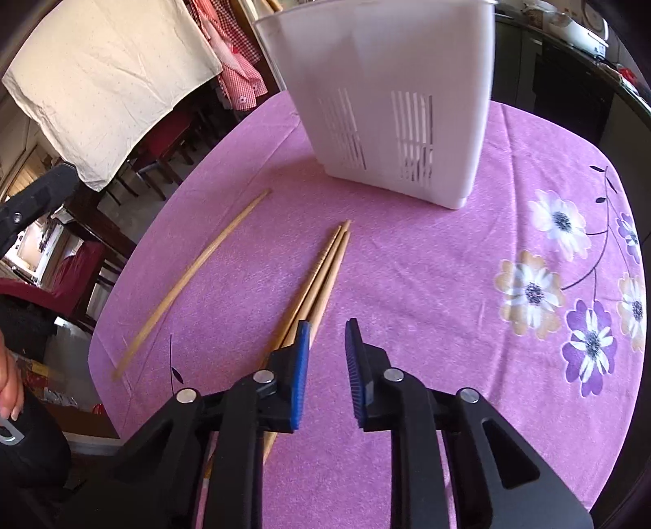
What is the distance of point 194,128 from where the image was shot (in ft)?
4.635

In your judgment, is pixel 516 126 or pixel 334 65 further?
pixel 516 126

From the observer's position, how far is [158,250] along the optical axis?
0.257 m

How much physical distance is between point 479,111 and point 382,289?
0.127 metres

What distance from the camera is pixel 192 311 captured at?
200 mm

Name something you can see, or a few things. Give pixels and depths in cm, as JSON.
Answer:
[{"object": "pink floral tablecloth", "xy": [427, 285], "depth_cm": 15.6}]

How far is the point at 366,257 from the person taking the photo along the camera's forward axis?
178 mm

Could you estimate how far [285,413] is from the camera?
69 mm

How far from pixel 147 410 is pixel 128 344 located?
0.082 m

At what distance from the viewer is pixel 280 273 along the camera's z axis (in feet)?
0.629

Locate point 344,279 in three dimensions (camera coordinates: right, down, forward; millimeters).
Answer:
(15, 8, 174)

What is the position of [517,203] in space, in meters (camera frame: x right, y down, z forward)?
(0.164, -0.055, 0.160)

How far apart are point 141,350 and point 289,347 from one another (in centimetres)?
20.5

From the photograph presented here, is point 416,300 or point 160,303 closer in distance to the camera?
point 416,300

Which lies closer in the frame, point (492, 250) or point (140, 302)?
point (492, 250)

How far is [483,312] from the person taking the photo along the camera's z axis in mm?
136

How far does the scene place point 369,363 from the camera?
0.089 metres
